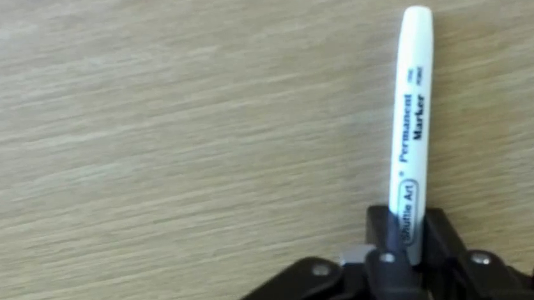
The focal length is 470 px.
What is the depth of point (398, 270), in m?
0.122
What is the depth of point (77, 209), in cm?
16.8
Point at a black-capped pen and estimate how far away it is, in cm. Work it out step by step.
Pixel: (412, 123)
Edges: (392, 134), (429, 135)
Size in the image = sqrt((429 - 392)^2 + (135 - 134)^2) = 37 px
True size: about 1.2 cm
Distance from the camera = focal length * true size / size in the image = 470 * 1.2 / 37 = 15.2 cm
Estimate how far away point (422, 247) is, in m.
0.161
